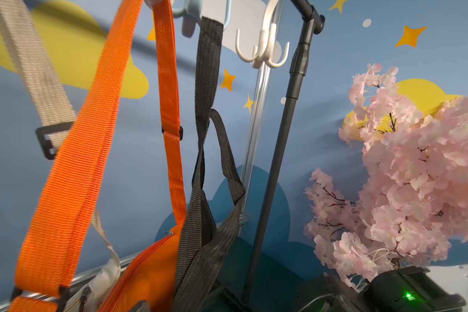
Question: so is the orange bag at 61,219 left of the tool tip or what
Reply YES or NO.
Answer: YES.

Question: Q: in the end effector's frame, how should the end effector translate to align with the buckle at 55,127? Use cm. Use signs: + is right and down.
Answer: -16.2, -5.0

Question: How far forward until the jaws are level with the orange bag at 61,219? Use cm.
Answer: 3.6

